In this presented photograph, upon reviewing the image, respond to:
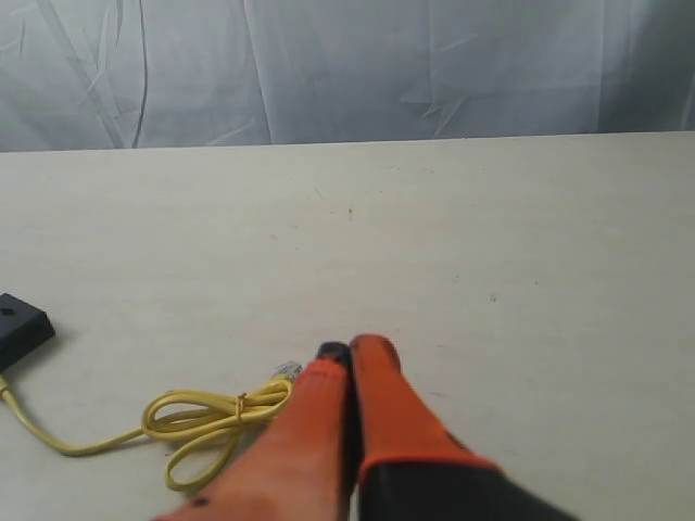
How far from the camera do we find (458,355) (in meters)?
0.366

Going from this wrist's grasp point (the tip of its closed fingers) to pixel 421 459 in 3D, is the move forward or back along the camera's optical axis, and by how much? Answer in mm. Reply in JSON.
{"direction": "back", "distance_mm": 47}

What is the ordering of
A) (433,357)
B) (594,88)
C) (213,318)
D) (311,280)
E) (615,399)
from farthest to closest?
(594,88), (311,280), (213,318), (433,357), (615,399)

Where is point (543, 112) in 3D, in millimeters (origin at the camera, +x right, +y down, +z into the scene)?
(272, -174, 742)

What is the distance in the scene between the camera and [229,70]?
30.87 inches

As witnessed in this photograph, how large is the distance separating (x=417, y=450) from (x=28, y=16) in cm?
92.8

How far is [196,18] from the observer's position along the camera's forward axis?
0.751 metres

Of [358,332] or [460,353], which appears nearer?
[460,353]

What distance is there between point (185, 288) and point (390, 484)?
415mm

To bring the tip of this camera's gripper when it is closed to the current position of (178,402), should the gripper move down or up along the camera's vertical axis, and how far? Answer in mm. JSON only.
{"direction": "down", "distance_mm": 65}

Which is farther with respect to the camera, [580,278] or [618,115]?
[618,115]

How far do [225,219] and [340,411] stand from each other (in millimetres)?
480

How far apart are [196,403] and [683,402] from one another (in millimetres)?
290

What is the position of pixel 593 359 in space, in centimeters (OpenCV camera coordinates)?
(16.2, 8.0, 35.3)

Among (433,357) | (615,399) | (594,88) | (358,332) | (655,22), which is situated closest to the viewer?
(615,399)

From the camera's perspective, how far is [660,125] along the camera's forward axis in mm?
735

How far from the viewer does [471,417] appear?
0.324 m

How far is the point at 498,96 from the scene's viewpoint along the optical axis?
29.09 inches

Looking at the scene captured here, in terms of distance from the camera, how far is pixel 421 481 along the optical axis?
6.8cm

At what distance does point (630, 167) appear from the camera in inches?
22.38

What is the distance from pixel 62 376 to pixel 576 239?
1.381 feet

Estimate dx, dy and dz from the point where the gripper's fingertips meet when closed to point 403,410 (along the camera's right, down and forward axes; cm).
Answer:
(0.8, -0.6, -3.3)

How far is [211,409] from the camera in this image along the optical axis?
32.8 cm

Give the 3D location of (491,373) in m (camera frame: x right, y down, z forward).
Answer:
(0.095, 0.089, 0.351)

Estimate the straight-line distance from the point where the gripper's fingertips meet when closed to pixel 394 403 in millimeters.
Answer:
32

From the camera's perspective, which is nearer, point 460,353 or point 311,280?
point 460,353

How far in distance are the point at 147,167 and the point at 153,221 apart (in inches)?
5.76
